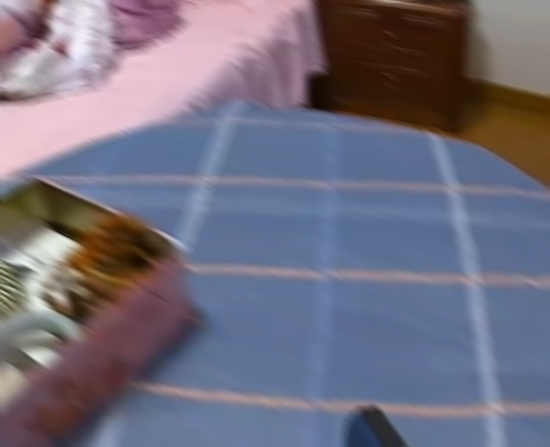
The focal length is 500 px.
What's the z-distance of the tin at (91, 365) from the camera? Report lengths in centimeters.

Maybe 20.6 cm.

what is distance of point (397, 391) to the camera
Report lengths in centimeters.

Looks like 22.5 cm.

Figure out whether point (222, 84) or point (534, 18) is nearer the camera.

Point (222, 84) sits closer.

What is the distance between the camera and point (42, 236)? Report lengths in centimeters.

Depth: 32.0 cm.

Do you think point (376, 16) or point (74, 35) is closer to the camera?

I'd say point (74, 35).

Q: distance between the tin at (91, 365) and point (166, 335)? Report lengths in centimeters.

Approximately 5.1 cm.

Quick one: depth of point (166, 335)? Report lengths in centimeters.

Around 25.0 cm.

